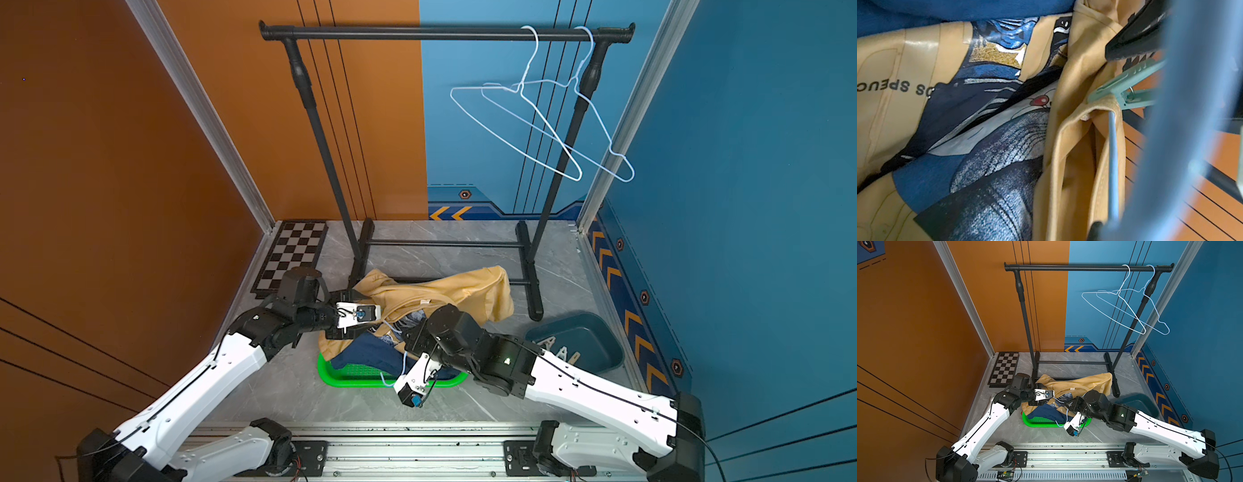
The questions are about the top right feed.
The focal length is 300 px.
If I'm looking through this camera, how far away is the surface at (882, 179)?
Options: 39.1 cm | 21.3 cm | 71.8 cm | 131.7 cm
21.3 cm
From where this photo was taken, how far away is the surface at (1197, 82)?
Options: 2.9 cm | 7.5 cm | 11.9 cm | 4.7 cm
4.7 cm
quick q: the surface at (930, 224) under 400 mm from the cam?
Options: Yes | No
Yes
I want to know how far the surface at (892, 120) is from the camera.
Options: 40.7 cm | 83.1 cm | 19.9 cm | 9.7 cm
19.9 cm
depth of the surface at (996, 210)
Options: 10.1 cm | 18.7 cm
18.7 cm
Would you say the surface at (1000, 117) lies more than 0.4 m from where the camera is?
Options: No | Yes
No
